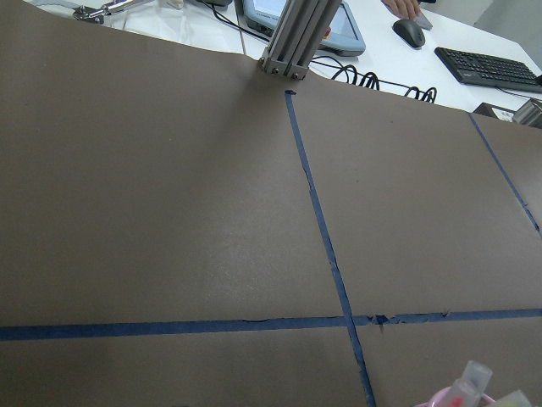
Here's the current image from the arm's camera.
Question: Camera distance of the surface at [390, 389], in centimetres? A rough figure will do.
Answer: 36

Question: distance camera the surface at [83, 87]
[centimetres] A rough figure will do.
Answer: 44

Question: Tell me the distance from the viewpoint to the surface at [13, 106]. [centimetres] A rough figure will do.
Answer: 39

